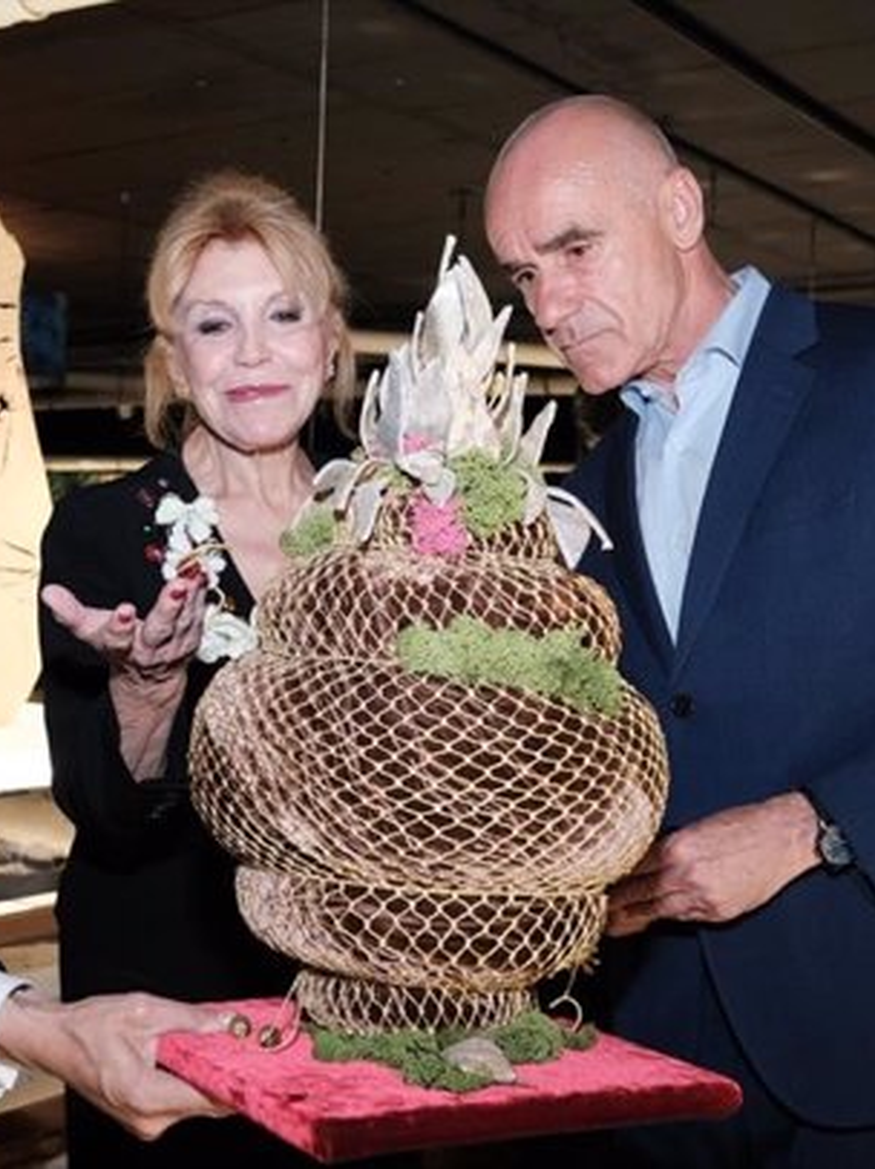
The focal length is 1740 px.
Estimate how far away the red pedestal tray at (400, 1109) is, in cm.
112.3
